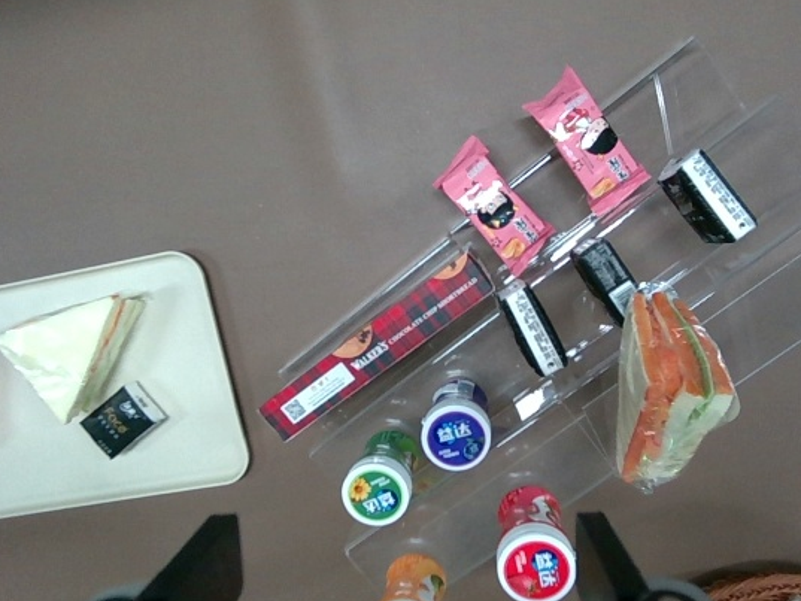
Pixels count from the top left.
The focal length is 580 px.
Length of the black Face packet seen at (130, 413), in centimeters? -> I make the black Face packet seen at (130, 413) about 7.5 cm.
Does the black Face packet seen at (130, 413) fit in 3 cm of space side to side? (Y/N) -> N.
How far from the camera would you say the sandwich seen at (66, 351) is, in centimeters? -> It's roughly 60.3 cm from the lens.
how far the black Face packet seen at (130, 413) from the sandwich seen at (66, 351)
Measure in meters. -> Around 0.093 m, point to point.
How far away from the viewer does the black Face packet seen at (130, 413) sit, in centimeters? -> I'd estimate 61.1 cm.
